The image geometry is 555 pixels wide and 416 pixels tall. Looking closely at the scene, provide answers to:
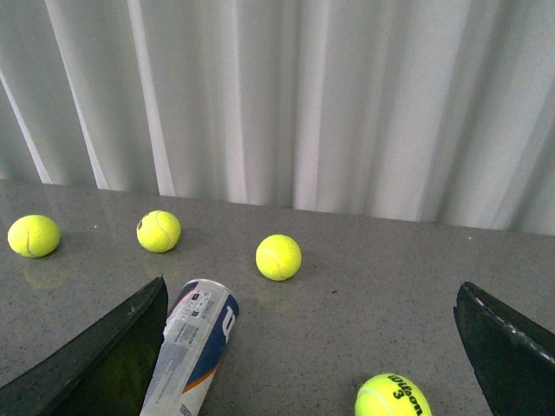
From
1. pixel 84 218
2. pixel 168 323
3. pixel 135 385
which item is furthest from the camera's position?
pixel 84 218

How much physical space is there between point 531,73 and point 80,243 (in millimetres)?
770

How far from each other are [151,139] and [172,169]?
69 millimetres

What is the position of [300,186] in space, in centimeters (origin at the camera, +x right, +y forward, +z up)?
(4.5, 69.1, 5.1)

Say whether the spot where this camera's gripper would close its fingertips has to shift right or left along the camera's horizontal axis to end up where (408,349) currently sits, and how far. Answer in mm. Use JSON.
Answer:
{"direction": "right", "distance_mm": 149}

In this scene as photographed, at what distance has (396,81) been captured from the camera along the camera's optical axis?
56.9 cm

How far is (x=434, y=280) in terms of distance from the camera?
52.7 cm

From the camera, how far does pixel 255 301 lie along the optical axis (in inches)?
18.90

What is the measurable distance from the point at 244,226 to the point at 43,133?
0.460 m

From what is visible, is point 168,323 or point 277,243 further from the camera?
point 277,243

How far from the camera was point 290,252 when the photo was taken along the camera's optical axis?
0.502 m

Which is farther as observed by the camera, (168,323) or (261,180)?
(261,180)

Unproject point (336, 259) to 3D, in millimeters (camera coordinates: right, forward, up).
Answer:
(95, 564, -77)

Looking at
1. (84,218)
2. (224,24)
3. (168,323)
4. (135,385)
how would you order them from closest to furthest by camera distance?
1. (135,385)
2. (168,323)
3. (224,24)
4. (84,218)

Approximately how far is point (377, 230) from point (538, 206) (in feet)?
1.016

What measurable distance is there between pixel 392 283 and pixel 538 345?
46.8 cm

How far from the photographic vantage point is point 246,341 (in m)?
0.420

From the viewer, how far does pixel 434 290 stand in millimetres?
506

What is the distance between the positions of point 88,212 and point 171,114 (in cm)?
25.0

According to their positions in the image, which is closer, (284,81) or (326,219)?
(284,81)

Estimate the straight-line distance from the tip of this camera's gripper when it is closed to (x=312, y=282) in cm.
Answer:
42.4

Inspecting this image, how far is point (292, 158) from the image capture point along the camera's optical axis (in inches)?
26.53

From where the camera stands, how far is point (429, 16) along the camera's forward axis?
1.655 ft

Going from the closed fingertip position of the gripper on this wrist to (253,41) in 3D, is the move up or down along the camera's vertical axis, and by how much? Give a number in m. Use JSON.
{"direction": "up", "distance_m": 0.298}

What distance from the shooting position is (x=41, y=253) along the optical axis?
1.755 ft

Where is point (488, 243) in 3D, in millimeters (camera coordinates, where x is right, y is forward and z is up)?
(380, 619, -56)

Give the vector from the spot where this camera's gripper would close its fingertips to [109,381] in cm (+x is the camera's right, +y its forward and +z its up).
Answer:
(-4.4, -2.8, -1.4)
